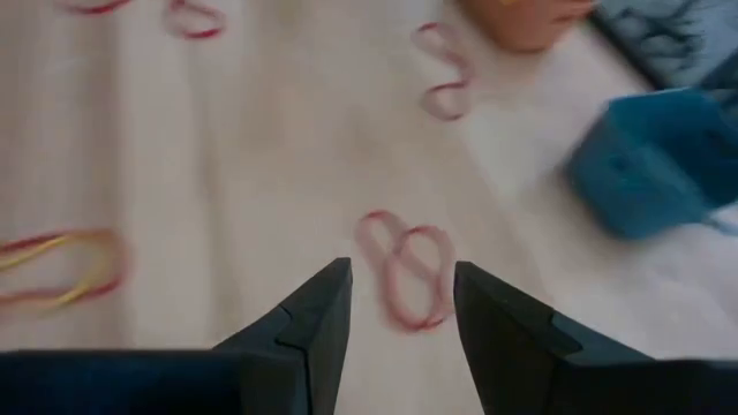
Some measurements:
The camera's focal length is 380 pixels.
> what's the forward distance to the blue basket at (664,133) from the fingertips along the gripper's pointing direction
That'd be 255 millimeters.
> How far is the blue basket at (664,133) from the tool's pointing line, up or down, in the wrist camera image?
Go 1 millimeter up.
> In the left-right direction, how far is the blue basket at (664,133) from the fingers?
I'd say 263 millimeters right.
